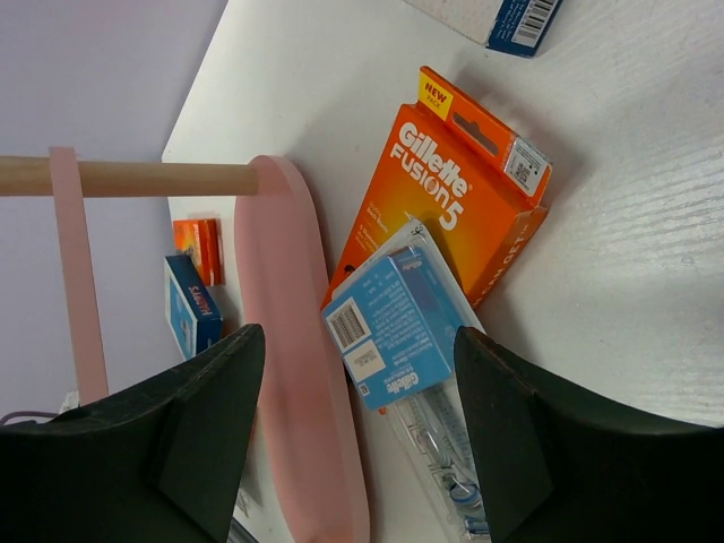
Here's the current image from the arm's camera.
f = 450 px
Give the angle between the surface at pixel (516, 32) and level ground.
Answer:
approx. 88°
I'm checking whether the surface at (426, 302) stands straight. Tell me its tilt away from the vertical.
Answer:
approx. 11°
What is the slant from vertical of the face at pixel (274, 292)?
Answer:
approx. 90°
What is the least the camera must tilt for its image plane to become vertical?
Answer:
approx. 34°
